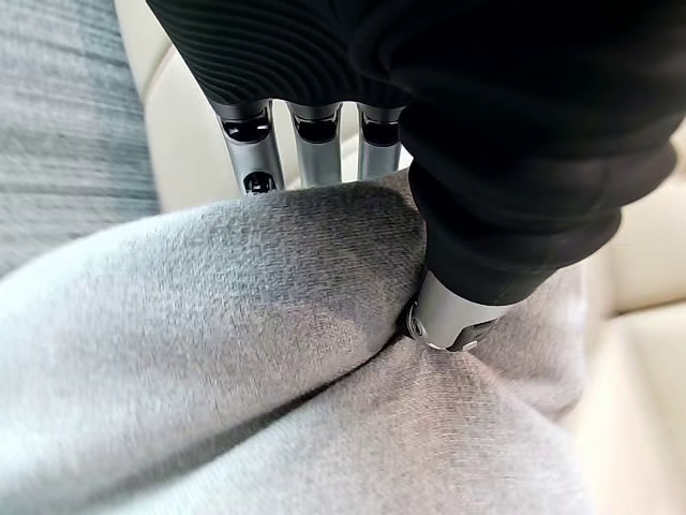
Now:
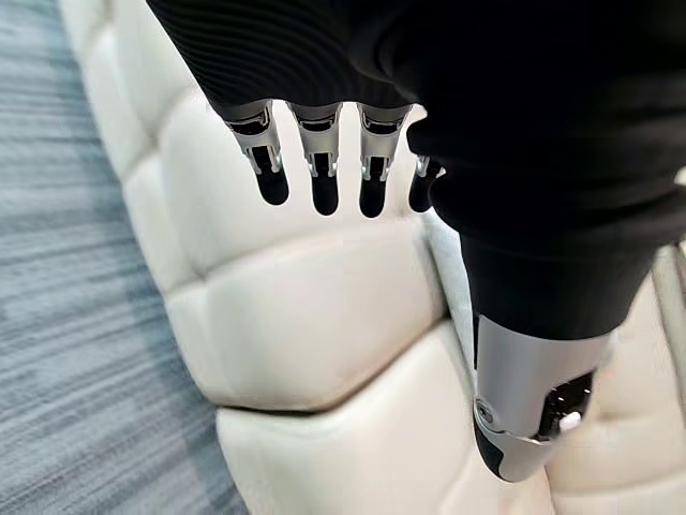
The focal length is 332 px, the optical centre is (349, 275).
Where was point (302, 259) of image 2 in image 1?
hidden
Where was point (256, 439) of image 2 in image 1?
out of view
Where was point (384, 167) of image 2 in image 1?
moved
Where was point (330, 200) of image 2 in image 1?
moved
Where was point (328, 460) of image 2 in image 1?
out of view
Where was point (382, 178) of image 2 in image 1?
moved
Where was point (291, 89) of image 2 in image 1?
on the gripper
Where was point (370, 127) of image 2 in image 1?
on the gripper
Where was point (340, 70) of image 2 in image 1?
on the gripper
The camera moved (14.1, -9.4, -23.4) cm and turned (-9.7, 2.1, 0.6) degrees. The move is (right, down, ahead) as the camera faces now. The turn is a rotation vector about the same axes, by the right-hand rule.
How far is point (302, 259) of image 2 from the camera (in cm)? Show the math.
Same point in image 1: hidden, so can't triangulate
Estimated depth ≈ 38.0 cm
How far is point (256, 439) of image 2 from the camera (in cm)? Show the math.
Same point in image 1: out of view, so can't triangulate
Estimated depth ≈ 44.3 cm
